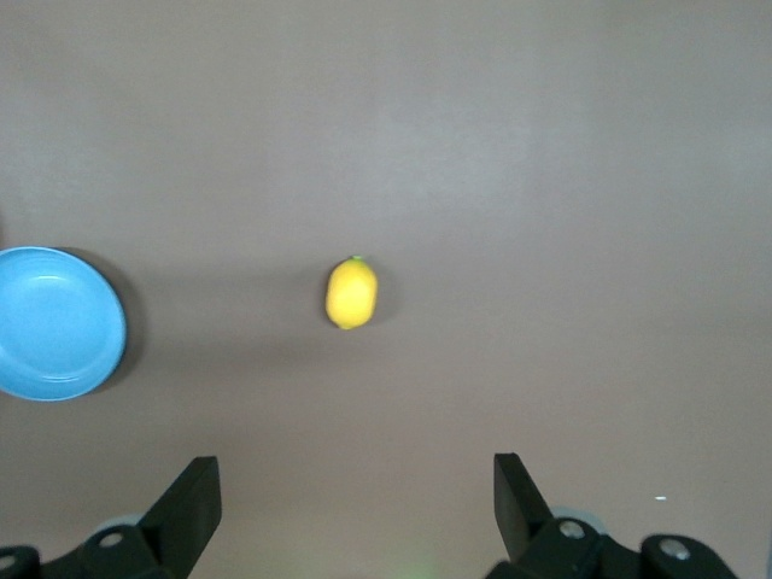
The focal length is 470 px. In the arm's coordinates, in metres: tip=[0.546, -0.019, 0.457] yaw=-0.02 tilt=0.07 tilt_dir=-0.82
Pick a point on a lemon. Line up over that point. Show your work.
Lemon: at (352, 288)
Spot straight below the gripper: (361, 286)
Offset right in the image ≈ -0.010 m
Offset up in the image ≈ -0.003 m
Image right, in the arm's axes = (cos(yaw), sin(yaw)) = (cos(-0.02), sin(-0.02)) = (1.000, -0.020)
Image up, in the arm's axes = (-sin(yaw), cos(yaw)) = (0.020, 1.000)
Move = offset right * image right + offset up * image up = -0.010 * (1.000, -0.020) + (-0.003) * (0.020, 1.000) = (-0.010, -0.003) m
New position = tip + move = (0.546, -0.019) + (-0.010, -0.003) = (0.536, -0.022) m
Length of the move = sqrt((-0.010)^2 + (-0.003)^2) = 0.010 m
Lined up to begin with (within 0.02 m)? 0.010 < 0.02, so yes
